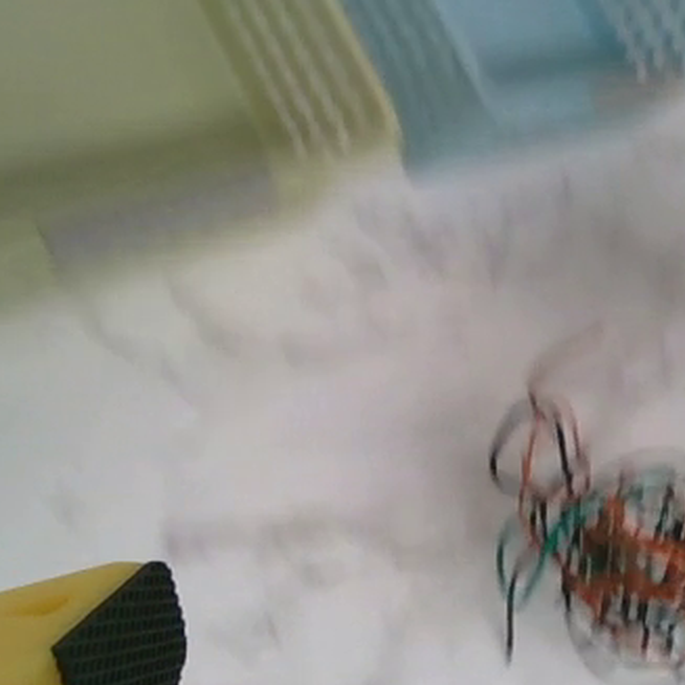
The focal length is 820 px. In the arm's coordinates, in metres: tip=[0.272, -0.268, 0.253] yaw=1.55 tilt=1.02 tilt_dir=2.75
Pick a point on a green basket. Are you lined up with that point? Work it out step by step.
Green basket: pixel (95, 61)
Going straight down, the gripper lands at: (125, 672)
Gap right in the image ≈ -0.056 m
Gap up in the image ≈ 0.246 m
Image right, in the arm's axes = (cos(yaw), sin(yaw)) = (cos(1.55), sin(1.55)) = (0.021, 1.000)
Image up, in the arm's axes = (-sin(yaw), cos(yaw)) = (-1.000, 0.021)
Move = gap right × image right + gap up × image up = -0.056 × (0.021, 1.000) + 0.246 × (-1.000, 0.021) = (-0.247, -0.051) m
Goal = tip + move = (0.272, -0.268) + (-0.247, -0.051) = (0.025, -0.319) m
Length of the move = √((-0.247)² + (-0.051)²) = 0.252 m
Lined up (within 0.02 m)? 0.252 ≥ 0.02, so no
